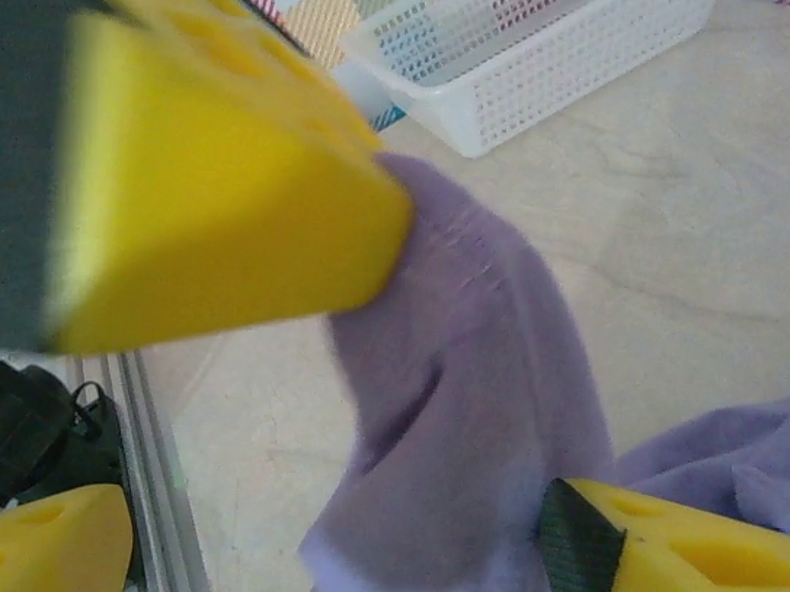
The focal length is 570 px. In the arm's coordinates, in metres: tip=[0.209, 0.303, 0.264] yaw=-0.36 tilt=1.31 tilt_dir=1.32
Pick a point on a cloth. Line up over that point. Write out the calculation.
Cloth: pixel (464, 361)
Spot straight below the gripper: (335, 512)
Gap right in the image ≈ 0.027 m
Gap up in the image ≈ 0.007 m
Image right, in the arm's axes = (cos(yaw), sin(yaw)) = (cos(-0.36), sin(-0.36)) = (0.936, -0.352)
Image up, in the arm's axes = (-sin(yaw), cos(yaw)) = (0.352, 0.936)
Move = gap right × image right + gap up × image up = 0.027 × (0.936, -0.352) + 0.007 × (0.352, 0.936) = (0.028, -0.003) m
Goal = tip + move = (0.209, 0.303) + (0.028, -0.003) = (0.237, 0.300) m
Distance to move = √(0.028² + (-0.003)²) = 0.028 m
Lined up already (within 0.02 m)? 0.028 ≥ 0.02, so no
